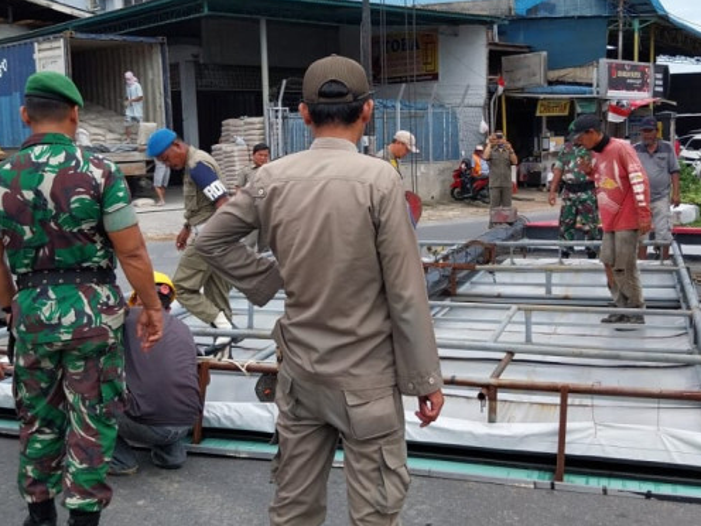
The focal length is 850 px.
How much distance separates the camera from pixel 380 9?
676 inches

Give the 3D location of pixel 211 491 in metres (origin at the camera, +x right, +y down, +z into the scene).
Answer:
(-0.61, 1.00, 3.81)

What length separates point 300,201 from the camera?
7.77 feet

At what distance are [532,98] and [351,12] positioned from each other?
814 centimetres

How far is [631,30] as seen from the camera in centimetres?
2975

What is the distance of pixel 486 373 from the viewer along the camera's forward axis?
494cm

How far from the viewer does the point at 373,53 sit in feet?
76.3

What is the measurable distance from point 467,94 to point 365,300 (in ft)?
66.0

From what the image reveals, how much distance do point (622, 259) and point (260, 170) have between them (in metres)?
4.15

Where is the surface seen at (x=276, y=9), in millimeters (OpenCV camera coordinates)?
(-1638, -5604, 18389)

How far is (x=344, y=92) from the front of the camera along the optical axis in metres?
2.42

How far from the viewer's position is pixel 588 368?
5116 mm

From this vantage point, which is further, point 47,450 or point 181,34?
point 181,34

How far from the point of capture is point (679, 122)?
40.9 meters

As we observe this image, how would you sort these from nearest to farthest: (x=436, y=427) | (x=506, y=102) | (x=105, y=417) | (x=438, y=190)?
(x=105, y=417), (x=436, y=427), (x=438, y=190), (x=506, y=102)

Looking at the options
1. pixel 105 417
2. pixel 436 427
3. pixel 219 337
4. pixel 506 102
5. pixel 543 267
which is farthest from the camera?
pixel 506 102

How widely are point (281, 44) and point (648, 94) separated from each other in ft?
36.1

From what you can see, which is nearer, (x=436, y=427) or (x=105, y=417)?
(x=105, y=417)

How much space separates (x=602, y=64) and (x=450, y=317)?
18986 mm

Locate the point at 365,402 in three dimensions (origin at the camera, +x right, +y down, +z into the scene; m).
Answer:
(0.04, 0.39, 2.38)

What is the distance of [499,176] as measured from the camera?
15.1m

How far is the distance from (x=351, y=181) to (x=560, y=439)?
1960 mm

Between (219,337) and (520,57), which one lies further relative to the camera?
(520,57)
